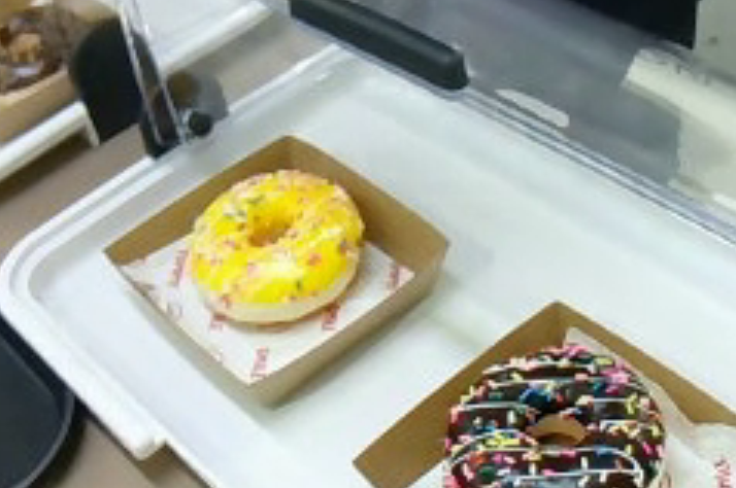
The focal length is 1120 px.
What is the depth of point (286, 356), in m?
0.549
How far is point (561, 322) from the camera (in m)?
0.520
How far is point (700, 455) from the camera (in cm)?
46.9
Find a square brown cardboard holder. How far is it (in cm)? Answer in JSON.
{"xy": [400, 233], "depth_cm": 58.2}
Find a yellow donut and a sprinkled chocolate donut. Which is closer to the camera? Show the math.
Yellow donut: at (276, 248), depth: about 56.3 cm
Sprinkled chocolate donut: at (558, 433), depth: about 46.2 cm
Depths: 46.2 < 56.3
Answer: sprinkled chocolate donut
